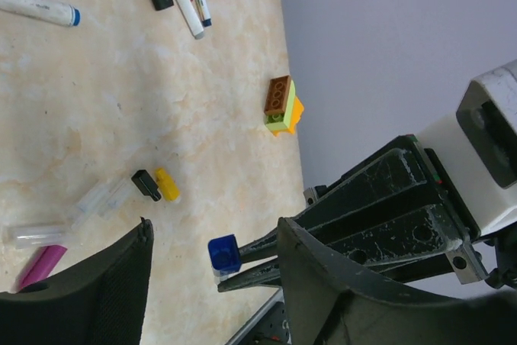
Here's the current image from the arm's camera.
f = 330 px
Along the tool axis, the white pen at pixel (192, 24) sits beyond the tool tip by 295mm.
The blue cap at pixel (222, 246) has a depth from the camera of 142mm.
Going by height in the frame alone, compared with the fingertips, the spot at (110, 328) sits lower.
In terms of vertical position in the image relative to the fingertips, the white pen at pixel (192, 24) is further up.
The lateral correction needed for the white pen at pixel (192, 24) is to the left.
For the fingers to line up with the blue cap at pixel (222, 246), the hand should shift 2mm right.
